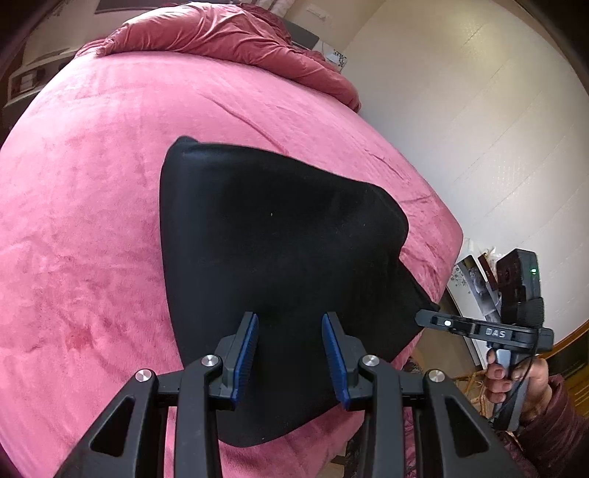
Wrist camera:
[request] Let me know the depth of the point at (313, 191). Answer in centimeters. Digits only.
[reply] 19.8
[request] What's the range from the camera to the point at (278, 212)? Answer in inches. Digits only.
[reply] 7.0
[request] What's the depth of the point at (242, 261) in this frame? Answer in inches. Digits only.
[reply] 6.0
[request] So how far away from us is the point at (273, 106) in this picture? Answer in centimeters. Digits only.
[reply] 53.1
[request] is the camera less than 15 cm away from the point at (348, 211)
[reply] no
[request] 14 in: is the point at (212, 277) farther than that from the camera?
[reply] no
